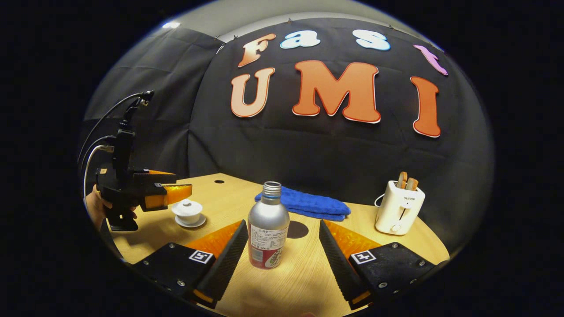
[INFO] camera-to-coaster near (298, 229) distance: 36 cm
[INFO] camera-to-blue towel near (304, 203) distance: 49 cm
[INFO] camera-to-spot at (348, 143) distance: 50 cm
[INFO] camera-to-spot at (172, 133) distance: 73 cm
